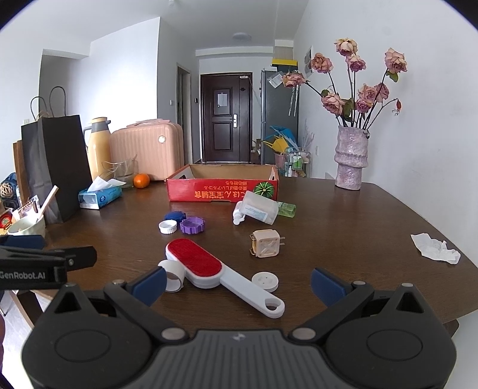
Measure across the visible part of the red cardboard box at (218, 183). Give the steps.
True span ≈ 32.5 cm
Edges: (166, 183), (278, 183)
Span in the image = 278 − 166 = 112 px
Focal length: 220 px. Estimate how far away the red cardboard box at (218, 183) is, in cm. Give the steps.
Depth = focal length × true span / span in the image = 220 × 32.5 / 112 = 63.8 cm
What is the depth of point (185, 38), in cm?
311.4
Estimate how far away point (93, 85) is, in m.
2.521
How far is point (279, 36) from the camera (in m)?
2.862
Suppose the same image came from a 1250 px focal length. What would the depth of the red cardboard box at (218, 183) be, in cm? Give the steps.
Depth = focal length × true span / span in the image = 1250 × 32.5 / 112 = 362.7 cm
